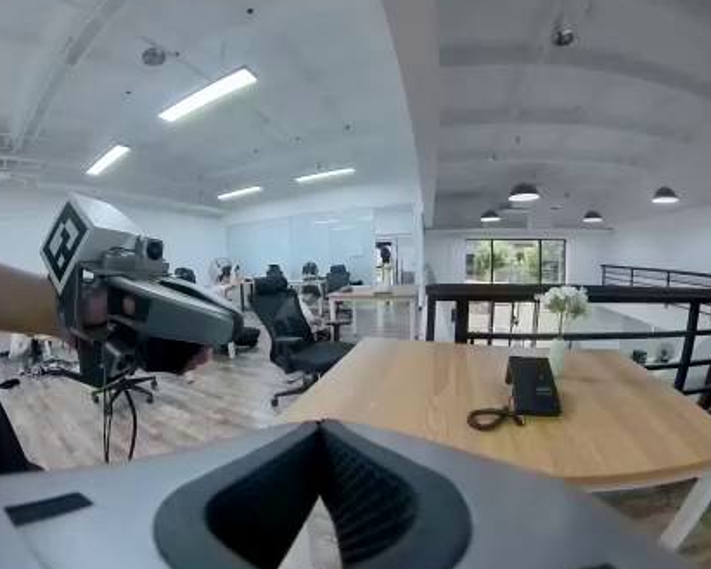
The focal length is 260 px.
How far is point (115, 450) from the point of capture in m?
1.095

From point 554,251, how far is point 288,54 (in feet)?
25.105

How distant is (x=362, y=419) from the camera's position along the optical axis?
0.604m

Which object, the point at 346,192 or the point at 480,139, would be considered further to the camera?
the point at 346,192

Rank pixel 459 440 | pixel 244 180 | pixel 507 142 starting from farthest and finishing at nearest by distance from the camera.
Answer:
1. pixel 244 180
2. pixel 507 142
3. pixel 459 440

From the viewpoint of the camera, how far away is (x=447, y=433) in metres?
0.540

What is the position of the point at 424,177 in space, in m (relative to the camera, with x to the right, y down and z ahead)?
(0.939, -1.419, 3.346)

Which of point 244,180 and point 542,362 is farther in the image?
point 244,180

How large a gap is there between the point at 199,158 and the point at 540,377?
228.66 inches

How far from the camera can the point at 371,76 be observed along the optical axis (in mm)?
3131

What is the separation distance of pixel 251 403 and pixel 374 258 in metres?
4.284

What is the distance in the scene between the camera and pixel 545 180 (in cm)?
531.4

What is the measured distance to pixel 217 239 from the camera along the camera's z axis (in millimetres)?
5600

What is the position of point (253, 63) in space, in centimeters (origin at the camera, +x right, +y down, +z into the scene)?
(-116.7, -276.9, 251.6)

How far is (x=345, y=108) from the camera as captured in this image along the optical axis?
376.3cm

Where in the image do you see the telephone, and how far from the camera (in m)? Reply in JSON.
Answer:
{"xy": [528, 386], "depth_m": 0.619}

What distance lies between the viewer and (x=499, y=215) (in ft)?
20.652

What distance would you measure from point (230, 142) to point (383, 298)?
393.5cm
